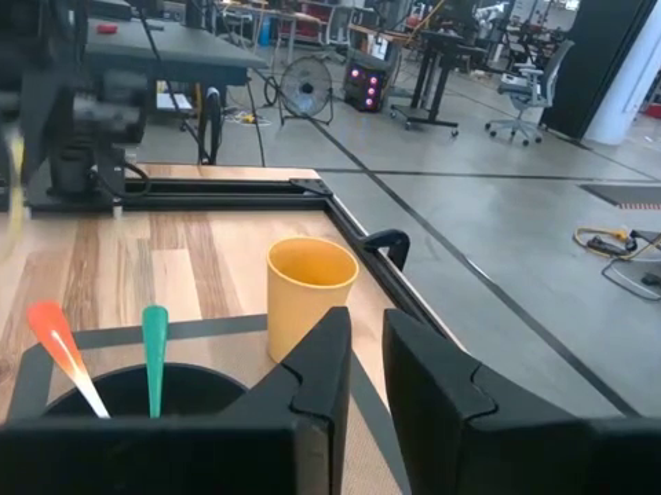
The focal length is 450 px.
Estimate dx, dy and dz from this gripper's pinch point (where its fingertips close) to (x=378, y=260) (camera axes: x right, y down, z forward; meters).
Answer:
(0.053, -0.002, 0.481)

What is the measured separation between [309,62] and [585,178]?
3017mm

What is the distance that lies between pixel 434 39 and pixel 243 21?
2.061 metres

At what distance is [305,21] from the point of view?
4.974 m

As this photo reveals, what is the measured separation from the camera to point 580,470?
3.7 cm

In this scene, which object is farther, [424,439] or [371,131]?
[371,131]

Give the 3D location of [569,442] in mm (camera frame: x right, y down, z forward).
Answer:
(21, 17, 39)

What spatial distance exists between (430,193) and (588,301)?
4.285 ft

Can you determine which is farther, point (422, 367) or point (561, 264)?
point (561, 264)

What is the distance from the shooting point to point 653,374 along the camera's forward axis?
1923 millimetres

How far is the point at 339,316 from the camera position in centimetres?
9.8

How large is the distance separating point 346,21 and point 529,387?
4468 mm

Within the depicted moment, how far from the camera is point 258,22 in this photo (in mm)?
4866

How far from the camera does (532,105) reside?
16.919ft

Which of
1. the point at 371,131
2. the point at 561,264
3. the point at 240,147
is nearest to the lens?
the point at 561,264

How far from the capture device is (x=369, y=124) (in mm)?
4677

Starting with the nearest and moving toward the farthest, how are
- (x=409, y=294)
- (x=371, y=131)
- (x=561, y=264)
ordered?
(x=409, y=294)
(x=561, y=264)
(x=371, y=131)

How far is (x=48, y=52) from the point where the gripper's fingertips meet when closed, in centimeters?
29.8

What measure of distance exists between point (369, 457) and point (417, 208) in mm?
2744

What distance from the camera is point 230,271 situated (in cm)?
53.3

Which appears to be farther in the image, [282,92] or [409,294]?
[282,92]

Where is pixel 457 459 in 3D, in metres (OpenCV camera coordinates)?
(0.018, 0.030, 0.062)

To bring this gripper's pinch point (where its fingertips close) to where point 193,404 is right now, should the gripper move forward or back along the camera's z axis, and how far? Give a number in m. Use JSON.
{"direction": "forward", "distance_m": 0.194}

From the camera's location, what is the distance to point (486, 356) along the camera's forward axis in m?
1.816

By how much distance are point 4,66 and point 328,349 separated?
0.301 m

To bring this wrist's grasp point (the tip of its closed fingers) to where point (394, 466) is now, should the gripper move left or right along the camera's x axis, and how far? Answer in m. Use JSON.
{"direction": "right", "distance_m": 0.041}

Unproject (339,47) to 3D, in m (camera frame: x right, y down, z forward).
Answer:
(0.100, -2.296, 5.113)
